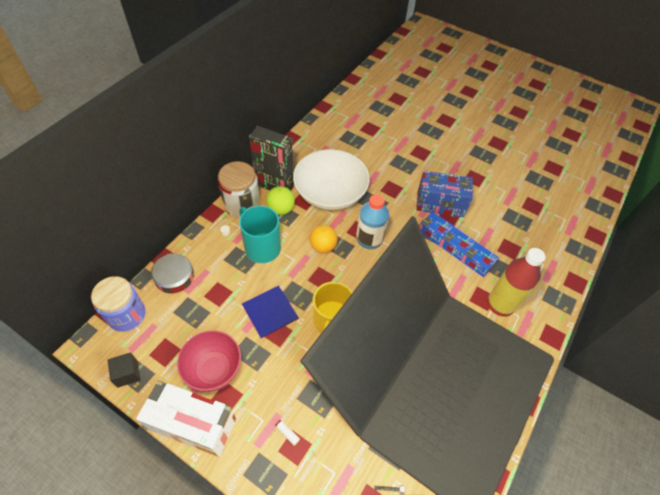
### If I'm looking through this camera, how far away is the bowl seen at x=209, y=360?
0.929 m.

### depth of the bottle seen at x=372, y=223
1.014 m.

### How far off is the spot at x=453, y=205 from the bottle seen at x=372, y=223?
0.237 m.

